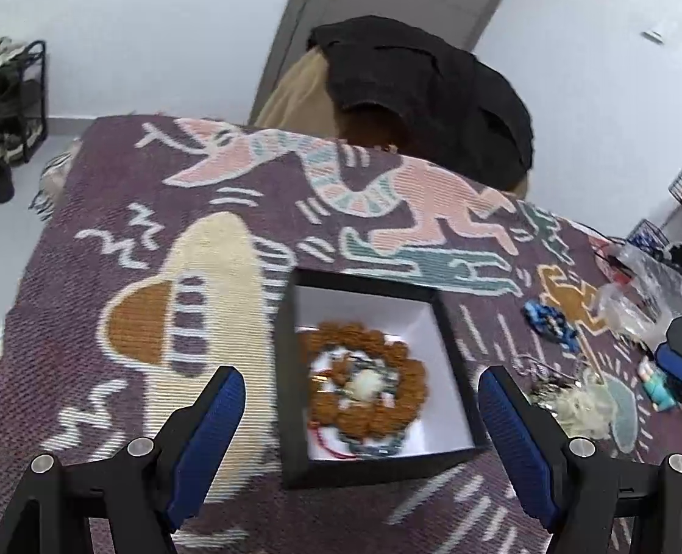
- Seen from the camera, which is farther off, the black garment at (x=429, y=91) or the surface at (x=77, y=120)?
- The surface at (x=77, y=120)
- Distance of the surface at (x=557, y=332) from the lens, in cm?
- 34.7 cm
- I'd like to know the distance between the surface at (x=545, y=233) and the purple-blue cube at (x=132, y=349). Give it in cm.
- Not in frame
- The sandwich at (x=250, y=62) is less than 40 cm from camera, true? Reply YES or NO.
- Sandwich not found
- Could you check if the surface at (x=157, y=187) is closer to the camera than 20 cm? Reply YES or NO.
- NO
